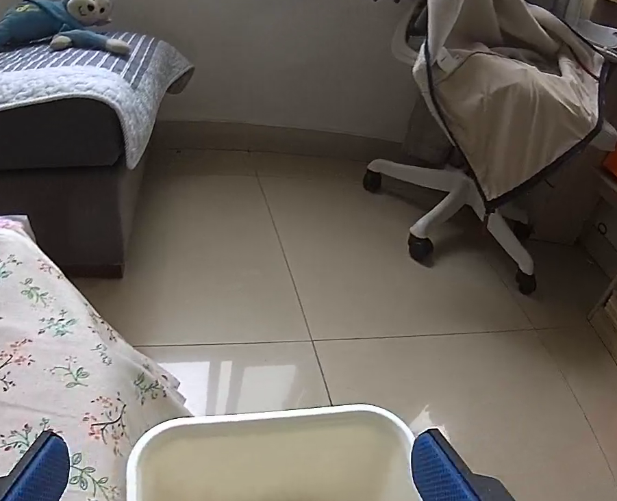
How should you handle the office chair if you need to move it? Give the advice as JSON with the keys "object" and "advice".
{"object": "office chair", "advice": "Push it slowly so it rolls on its casters, and keep the hanging fabric from catching under the wheels."}
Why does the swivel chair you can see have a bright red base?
The chair's base is actually white, with black casters.
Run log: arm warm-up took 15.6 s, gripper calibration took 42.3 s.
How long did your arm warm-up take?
My arm warm-up took 15.6 s.
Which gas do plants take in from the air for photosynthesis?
Carbon dioxide
What distance separates the spot @ column 38, row 112 from the camera? Tell me briefly.
Roughly 48.4 cm from the viewpoint.
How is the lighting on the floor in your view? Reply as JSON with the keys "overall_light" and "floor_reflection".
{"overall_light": "fairly dim indoor light", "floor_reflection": "bright patches of light on the glossy tiles"}
